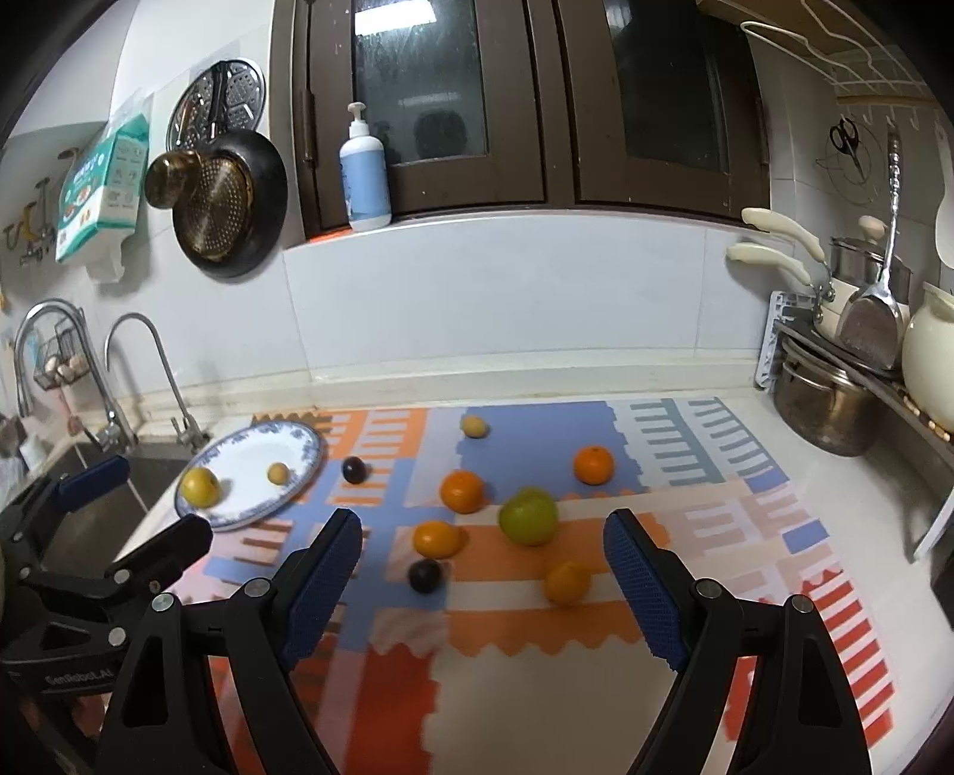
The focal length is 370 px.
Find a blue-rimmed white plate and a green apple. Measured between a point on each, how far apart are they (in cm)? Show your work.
Blue-rimmed white plate: at (239, 458), depth ≈ 42.3 cm
Green apple: at (528, 517), depth ≈ 27.3 cm
Difference across the image ≈ 36.9 cm
Depth difference = 42.3 − 27.3 = 15.0 cm
Total distance = √(difference across the image² + depth difference²) = √(36.9² + 15.0²) = 39.8 cm
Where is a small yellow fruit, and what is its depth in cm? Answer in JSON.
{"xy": [200, 488], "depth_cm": 32.1}
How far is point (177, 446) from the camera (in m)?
0.495
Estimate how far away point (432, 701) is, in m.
0.179
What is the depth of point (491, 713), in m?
0.170
